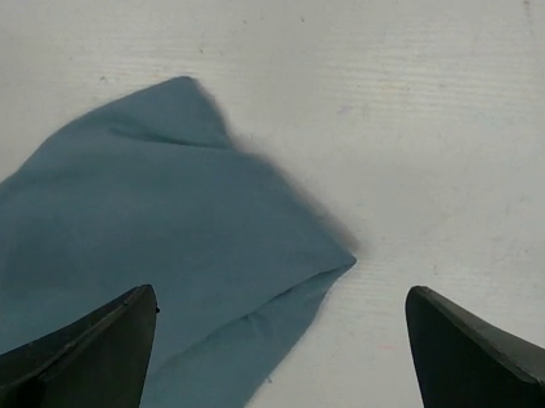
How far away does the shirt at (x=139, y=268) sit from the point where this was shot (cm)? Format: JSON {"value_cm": 40.4}
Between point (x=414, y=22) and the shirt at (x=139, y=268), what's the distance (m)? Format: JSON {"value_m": 0.276}
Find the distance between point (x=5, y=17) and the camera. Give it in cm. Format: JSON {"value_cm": 42.9}
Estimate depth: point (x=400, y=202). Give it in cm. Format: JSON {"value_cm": 38.1}
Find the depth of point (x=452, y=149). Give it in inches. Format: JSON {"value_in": 14.5}
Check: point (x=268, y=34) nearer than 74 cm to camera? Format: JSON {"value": true}
